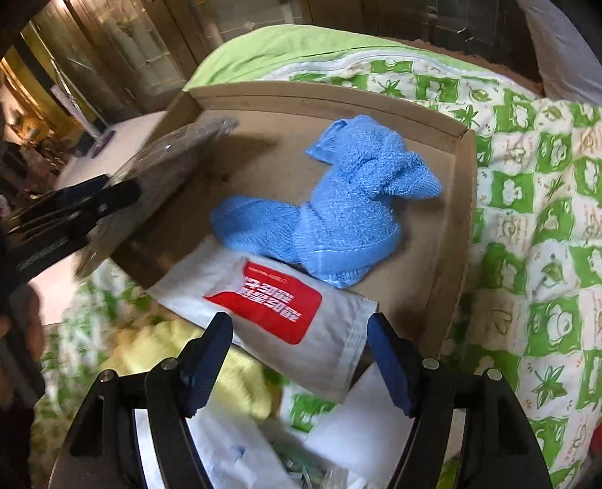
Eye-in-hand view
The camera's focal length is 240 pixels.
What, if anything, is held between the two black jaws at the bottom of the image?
Nothing appears to be gripped

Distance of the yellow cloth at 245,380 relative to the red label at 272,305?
53 millimetres

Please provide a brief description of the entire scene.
A shallow cardboard box containing a twisted blue towel rests on a green-and-white printed fabric. A white packet with a red label lies at the near edge of the box, with a yellow cloth and other white packets nearby. Black gripper jaws are visible at the bottom, and another black device is at the left beside a clear plastic package.

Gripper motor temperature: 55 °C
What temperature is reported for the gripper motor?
The reported gripper motor temperature is 55 °C.

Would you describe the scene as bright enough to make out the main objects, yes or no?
Yes

